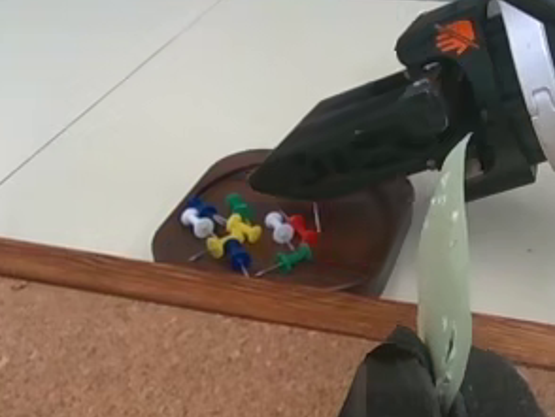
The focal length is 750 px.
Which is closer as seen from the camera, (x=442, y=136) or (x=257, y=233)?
(x=442, y=136)

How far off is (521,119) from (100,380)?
0.489 ft

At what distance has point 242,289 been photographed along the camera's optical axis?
246 mm

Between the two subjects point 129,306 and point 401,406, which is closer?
point 401,406

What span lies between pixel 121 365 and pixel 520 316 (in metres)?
0.134

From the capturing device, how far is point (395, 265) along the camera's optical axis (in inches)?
10.55

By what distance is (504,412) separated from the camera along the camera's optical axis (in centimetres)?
7.0

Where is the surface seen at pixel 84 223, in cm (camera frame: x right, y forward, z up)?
(-8.5, 34.5, -0.8)

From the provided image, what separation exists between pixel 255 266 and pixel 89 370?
0.222ft

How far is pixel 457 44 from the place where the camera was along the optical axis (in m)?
0.230

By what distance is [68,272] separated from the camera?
0.265 m

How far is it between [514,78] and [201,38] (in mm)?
344

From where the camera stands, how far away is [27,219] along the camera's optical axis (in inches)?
13.78

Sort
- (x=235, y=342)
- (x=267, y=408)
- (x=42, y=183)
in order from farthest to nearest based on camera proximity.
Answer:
(x=42, y=183) > (x=235, y=342) > (x=267, y=408)

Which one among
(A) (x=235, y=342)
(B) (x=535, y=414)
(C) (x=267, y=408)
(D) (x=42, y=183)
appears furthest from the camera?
(D) (x=42, y=183)

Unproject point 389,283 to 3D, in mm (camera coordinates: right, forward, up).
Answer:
(40, 259, -27)

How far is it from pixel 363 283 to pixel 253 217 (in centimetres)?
6.0

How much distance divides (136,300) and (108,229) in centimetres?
9.7

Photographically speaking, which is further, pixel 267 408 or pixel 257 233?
pixel 257 233

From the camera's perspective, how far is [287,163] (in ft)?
0.889

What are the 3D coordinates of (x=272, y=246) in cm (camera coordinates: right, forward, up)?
(-0.1, 27.2, -1.4)

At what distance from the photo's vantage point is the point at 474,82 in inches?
9.01

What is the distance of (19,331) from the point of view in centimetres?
24.4
